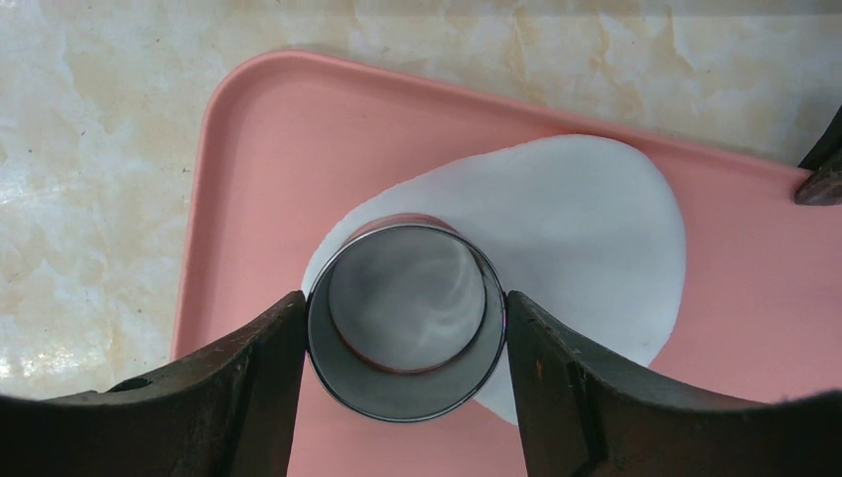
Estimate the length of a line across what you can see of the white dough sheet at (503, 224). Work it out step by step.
Actual span ~ 12.3 cm
Edges: (376, 196), (685, 265)
Span in pixels = sqrt((685 - 376)**2 + (265 - 196)**2) = 317 px
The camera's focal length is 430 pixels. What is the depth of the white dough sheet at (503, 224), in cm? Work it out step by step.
Distance = focal length * actual span / span in pixels = 430 * 12.3 / 317 = 16.7 cm
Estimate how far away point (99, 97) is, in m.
0.164
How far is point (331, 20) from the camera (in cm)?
16.3
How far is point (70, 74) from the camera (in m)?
0.162
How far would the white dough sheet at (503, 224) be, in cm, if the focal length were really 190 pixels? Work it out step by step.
Distance = focal length * actual span / span in pixels = 190 * 12.3 / 317 = 7.4 cm
